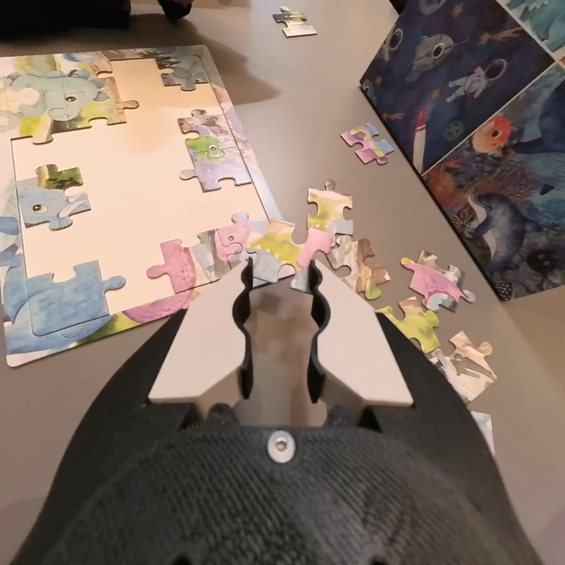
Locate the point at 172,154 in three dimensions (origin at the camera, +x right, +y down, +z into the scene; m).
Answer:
(-0.104, -0.122, 0.225)

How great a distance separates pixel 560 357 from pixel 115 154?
44.6 centimetres

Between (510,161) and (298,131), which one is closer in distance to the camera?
(510,161)

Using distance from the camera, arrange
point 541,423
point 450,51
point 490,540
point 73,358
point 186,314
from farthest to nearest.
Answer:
point 450,51, point 541,423, point 73,358, point 186,314, point 490,540

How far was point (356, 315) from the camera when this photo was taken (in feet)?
0.298

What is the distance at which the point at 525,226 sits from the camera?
201 mm

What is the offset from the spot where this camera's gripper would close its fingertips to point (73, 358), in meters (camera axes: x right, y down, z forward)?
(-0.143, 0.066, 0.010)

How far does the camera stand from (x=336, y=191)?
9.46 inches

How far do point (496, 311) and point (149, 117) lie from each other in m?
0.384

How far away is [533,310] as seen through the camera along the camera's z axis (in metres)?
0.228

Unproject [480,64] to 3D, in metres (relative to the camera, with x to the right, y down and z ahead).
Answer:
(0.170, -0.187, 0.203)

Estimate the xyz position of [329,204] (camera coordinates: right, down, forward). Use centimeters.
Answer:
(4.6, -7.6, 23.4)

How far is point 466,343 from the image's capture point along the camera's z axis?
0.207 m

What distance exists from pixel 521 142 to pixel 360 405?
0.863 ft

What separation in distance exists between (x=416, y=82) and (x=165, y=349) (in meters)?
0.333

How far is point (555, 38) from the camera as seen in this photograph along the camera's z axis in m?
0.169

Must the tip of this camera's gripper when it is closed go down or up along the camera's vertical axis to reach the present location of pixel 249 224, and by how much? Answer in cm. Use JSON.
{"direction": "up", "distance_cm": 3.8}

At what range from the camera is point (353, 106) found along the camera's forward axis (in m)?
0.285

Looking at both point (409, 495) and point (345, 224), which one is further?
point (345, 224)

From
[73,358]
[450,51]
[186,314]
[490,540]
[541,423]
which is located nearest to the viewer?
[490,540]

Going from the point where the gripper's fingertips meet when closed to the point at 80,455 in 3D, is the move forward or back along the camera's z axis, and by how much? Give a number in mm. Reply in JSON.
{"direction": "back", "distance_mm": 101}

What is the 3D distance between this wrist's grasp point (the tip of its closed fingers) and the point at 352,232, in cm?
10.5

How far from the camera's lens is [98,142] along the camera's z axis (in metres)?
0.218

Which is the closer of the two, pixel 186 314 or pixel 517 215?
pixel 186 314

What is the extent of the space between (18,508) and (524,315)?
0.401 meters

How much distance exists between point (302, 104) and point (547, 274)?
291mm

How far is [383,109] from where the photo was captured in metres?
0.279
